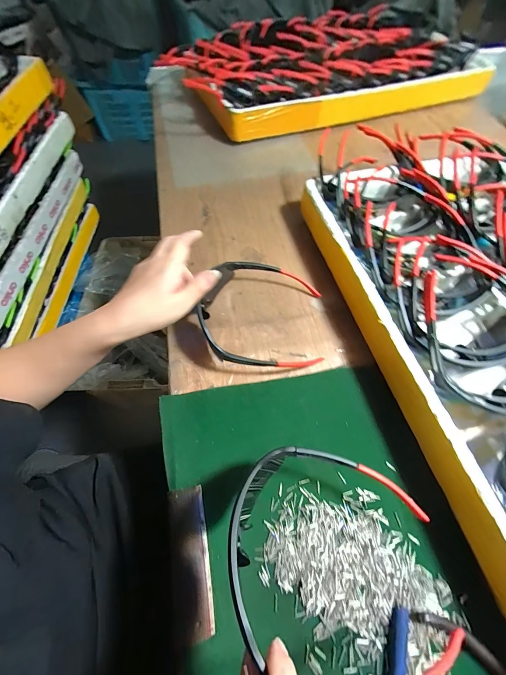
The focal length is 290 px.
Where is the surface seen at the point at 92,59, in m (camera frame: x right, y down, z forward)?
(-0.752, -1.298, 1.336)

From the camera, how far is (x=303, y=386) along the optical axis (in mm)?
365

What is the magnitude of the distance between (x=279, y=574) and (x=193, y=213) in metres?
0.528

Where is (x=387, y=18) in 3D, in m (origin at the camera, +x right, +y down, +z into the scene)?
(0.393, -0.930, 0.834)

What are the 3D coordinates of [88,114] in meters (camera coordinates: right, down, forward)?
(-0.843, -1.147, 1.467)

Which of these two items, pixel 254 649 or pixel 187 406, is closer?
pixel 254 649

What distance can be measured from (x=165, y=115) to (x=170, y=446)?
74.9cm

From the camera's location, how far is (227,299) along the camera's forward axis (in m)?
0.429

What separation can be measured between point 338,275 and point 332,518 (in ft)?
0.992

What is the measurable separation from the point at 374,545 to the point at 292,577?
86 mm

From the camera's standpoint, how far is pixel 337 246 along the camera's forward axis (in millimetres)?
405

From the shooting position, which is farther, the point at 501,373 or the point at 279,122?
the point at 279,122

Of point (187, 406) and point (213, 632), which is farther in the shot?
point (187, 406)

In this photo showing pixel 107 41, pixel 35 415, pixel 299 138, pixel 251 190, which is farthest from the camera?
pixel 107 41

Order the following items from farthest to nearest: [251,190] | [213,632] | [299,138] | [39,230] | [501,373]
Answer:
1. [39,230]
2. [299,138]
3. [251,190]
4. [501,373]
5. [213,632]

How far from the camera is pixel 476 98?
2.389 feet

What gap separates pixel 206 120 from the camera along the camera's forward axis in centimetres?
62.4

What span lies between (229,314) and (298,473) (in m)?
0.226

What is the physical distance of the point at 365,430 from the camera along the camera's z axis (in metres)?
0.340

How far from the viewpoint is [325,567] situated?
27.3cm

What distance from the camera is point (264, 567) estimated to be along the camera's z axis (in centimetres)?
27.4

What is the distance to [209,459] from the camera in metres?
0.320

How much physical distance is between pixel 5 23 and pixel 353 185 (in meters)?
1.957
